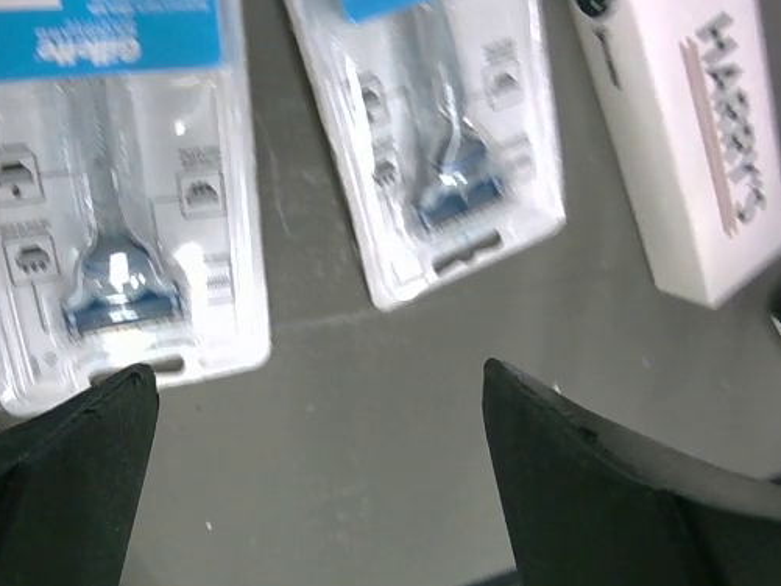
Does dragging the blister pack near (75, 56) leftward take it away from the middle of the image?
Answer:
yes
A hand reaching in from which edge of the photo is less likely to knock the white box near (667, 10), left or right?
Answer:
left
Should a planner that only sees the right half of the picture be able to grasp the white box near (667, 10)?
Answer:
yes
